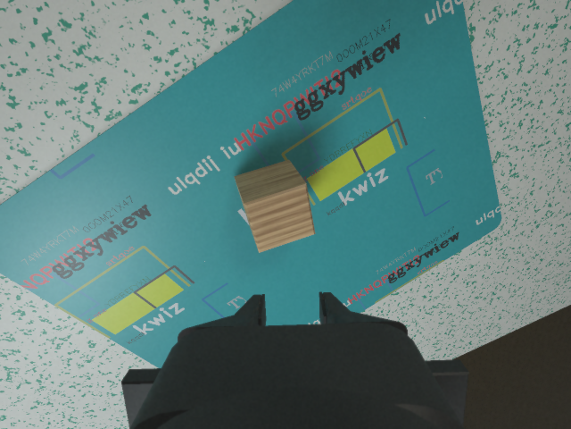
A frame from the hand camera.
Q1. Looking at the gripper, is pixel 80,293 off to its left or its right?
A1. left

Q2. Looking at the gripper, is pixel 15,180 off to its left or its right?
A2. left

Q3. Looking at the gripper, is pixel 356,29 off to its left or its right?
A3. right

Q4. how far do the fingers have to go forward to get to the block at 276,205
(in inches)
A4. 2.2 in

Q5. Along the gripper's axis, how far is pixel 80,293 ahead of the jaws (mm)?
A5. 76 mm

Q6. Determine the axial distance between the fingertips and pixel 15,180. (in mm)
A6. 49 mm

